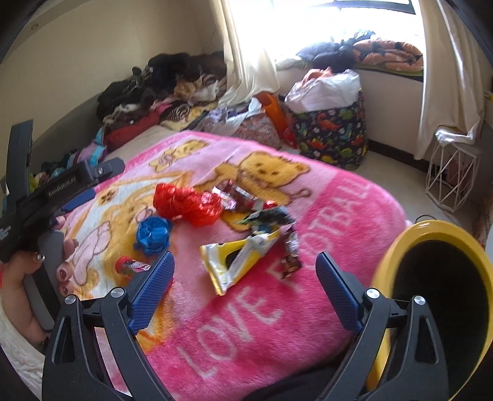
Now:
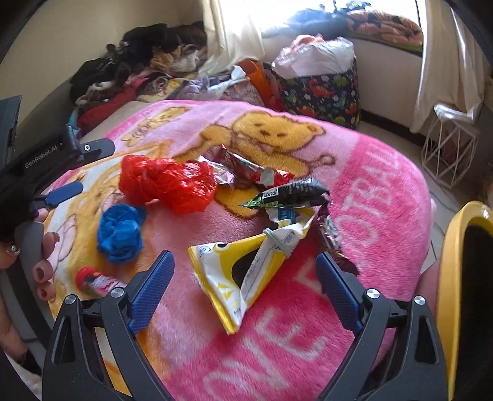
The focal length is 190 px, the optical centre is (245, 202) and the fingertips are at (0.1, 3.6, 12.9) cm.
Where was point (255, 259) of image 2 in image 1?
[239, 254]
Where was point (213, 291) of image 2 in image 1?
[212, 270]
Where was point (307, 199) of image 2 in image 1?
[275, 219]
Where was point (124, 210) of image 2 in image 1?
[158, 220]
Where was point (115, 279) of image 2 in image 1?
[147, 264]
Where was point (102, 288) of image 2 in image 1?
[139, 268]
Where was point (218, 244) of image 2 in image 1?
[219, 243]
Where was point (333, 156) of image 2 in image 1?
[310, 190]
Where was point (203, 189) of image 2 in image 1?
[213, 211]
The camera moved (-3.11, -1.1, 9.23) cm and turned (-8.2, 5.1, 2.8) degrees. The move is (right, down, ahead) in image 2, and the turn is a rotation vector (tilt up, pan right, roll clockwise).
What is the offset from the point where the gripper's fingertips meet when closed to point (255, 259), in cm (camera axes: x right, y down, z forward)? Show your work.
In image 1: (239, 254)
Lens distortion: small
With the camera's turn undone = (239, 254) rotated by (8.2, -5.1, -2.8) degrees = (224, 227)
Parallax in y = 227 − 259 = -32 px
Pixels from centre = 227 − 202 = 25 px
Depth = (focal length × move down − pixels from centre × move ahead) ÷ parallax = (190 × (-1.1) − 25 × 9.23) ÷ (-32) = (-209 − 230.75) ÷ (-32) = -439.75 ÷ (-32) = 13.7 cm
Right of the camera ≈ 0.8 cm
Down from the camera ≈ 4.3 cm
From the fingertips = (right, down, depth) − fingertips = (0.8, 4.3, 13.7) − (0.1, 3.6, 12.9) = (0.7, 0.7, 0.8) cm
If I closed now, would that point be between the fingertips? maybe
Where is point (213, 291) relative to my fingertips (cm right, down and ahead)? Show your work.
In image 1: (212, 270)
Lens distortion: small
With the camera's turn undone = (212, 270) rotated by (8.2, -5.1, -2.8) degrees = (199, 243)
Parallax in y = 243 − 291 = -48 px
Pixels from centre = 243 − 202 = 41 px
Depth = (focal length × move down − pixels from centre × move ahead) ÷ parallax = (190 × (-1.1) − 41 × 9.23) ÷ (-48) = (-209 − 378.43) ÷ (-48) = -587.43 ÷ (-48) = 12.2 cm
Right of the camera ≈ -2.2 cm
Down from the camera ≈ 6.3 cm
From the fingertips = (right, down, depth) − fingertips = (-2.2, 6.3, 12.2) − (0.1, 3.6, 12.9) = (-2.3, 2.7, -0.7) cm
If I closed now, would that point be between the fingertips? no
